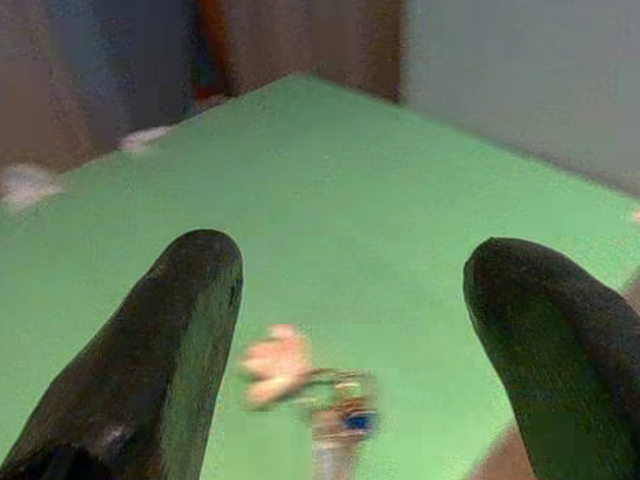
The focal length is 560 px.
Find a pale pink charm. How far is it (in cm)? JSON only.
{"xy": [276, 361], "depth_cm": 32.7}
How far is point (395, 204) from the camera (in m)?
0.472
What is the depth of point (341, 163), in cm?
52.9
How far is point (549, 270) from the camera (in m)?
0.082
